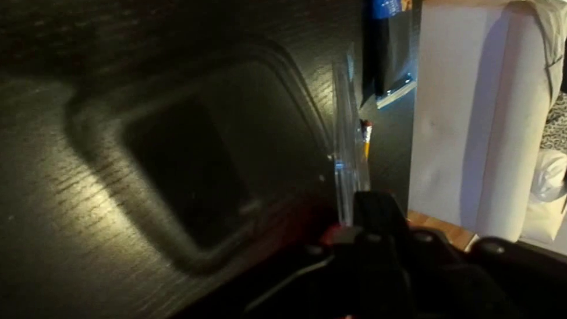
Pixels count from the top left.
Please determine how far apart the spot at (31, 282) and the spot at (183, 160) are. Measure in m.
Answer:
0.087 metres
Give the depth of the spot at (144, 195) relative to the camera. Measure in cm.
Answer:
21.7 centimetres
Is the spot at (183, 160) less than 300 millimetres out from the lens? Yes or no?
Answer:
yes
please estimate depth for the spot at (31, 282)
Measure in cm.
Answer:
18.6 centimetres
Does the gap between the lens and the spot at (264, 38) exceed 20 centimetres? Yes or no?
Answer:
yes
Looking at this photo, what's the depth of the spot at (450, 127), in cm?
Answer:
188.9 centimetres
